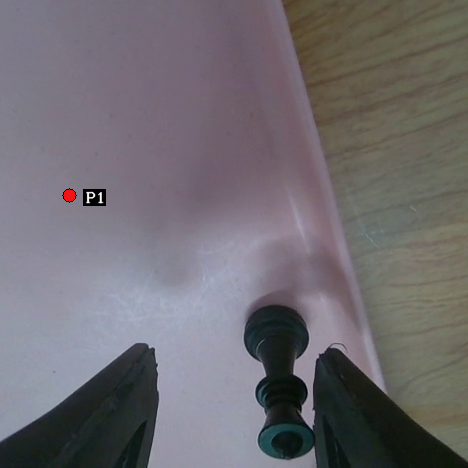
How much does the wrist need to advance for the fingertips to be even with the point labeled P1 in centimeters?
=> about 2.1 cm
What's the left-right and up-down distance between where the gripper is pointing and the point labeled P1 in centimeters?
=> 4.4 cm to the left, 3.8 cm up
